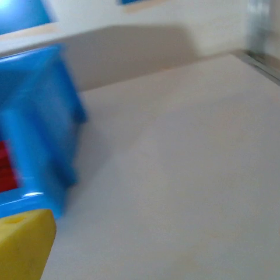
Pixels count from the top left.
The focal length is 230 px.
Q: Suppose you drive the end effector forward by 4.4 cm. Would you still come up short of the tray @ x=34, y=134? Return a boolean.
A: true
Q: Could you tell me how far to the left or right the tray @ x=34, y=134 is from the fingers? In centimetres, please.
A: left: 11.6 cm
